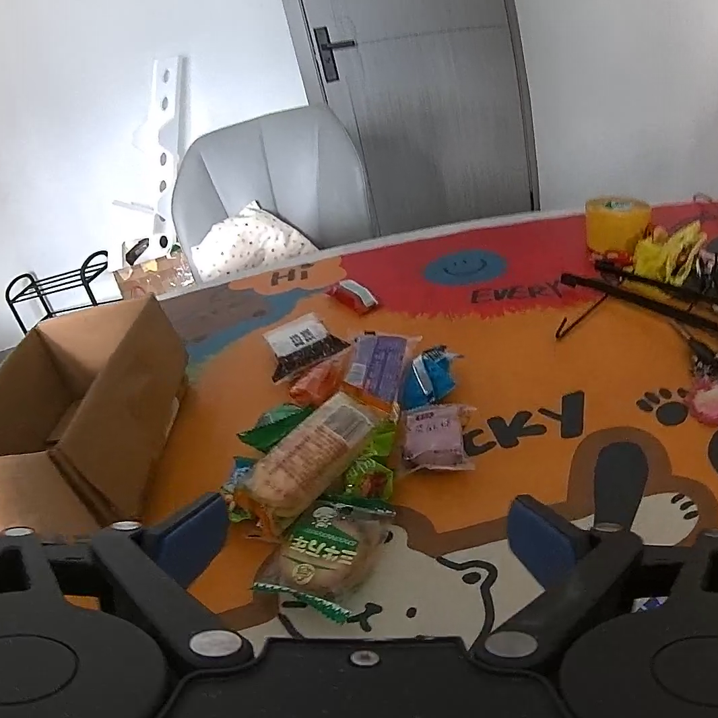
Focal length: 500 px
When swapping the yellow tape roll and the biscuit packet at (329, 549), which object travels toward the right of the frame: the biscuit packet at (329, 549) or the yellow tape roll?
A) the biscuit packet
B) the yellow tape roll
A
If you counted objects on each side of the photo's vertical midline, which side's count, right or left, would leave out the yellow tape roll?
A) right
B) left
B
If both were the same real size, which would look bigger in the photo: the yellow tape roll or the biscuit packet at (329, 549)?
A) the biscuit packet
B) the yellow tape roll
A
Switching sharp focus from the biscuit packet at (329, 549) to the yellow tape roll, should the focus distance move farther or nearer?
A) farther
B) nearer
A
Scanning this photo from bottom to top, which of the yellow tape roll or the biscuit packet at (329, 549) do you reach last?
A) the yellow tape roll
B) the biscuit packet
A
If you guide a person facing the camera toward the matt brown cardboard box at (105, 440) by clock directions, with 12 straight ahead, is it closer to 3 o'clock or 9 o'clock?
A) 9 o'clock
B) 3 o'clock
B
